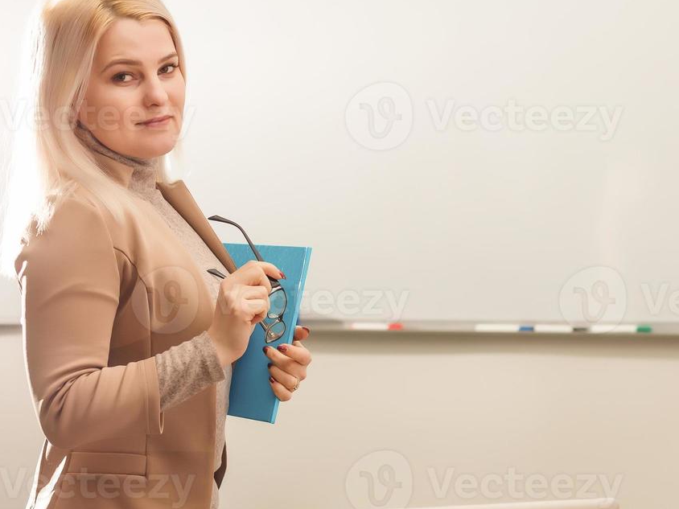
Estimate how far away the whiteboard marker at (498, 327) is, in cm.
234.2
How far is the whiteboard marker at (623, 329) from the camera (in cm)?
229.1
